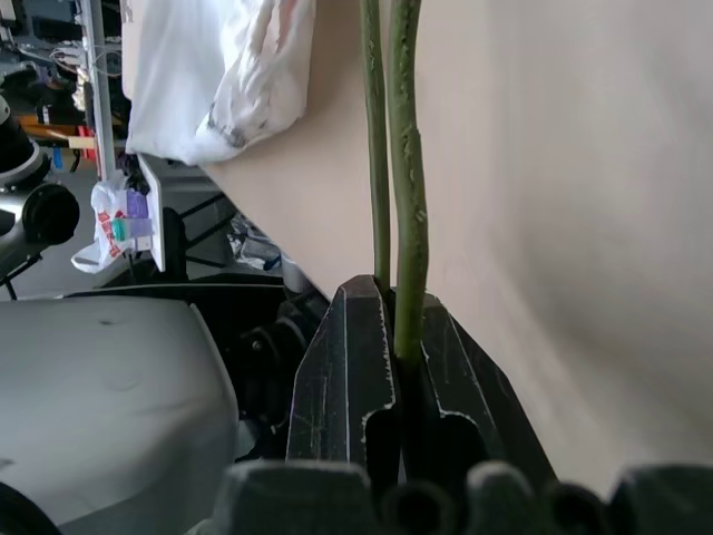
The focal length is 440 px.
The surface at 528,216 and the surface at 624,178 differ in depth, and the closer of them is the surface at 624,178.
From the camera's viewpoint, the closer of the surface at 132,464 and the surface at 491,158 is the surface at 491,158.
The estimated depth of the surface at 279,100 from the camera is 184 millimetres.
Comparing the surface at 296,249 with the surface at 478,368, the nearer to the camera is the surface at 478,368.
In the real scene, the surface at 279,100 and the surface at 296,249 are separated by 86 millimetres, point to point.
